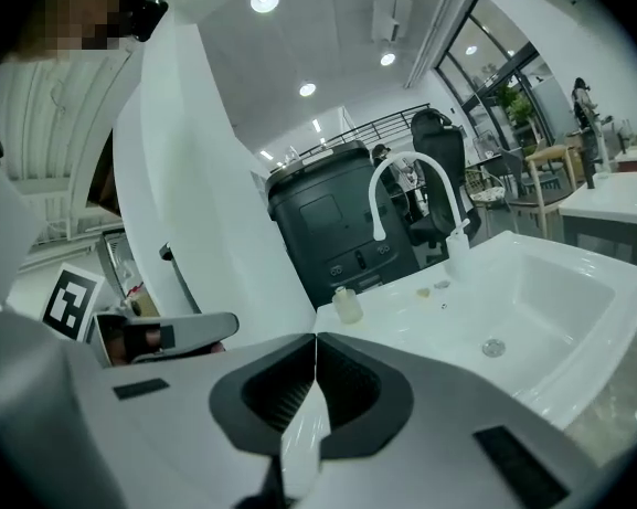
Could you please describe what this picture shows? A gripper is in front of a white basin in a bright indoor space, with a large black case-like object, chairs and tall windows in the background.
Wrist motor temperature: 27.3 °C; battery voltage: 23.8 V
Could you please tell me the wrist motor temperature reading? 27.3 °C
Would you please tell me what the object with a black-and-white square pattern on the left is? It appears to be a printed visual marker, of the kind cameras use for tracking.
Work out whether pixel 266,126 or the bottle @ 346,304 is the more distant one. Pixel 266,126 sits farther back.
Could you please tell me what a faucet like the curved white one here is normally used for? It is normally used to supply running water, for example for washing hands.
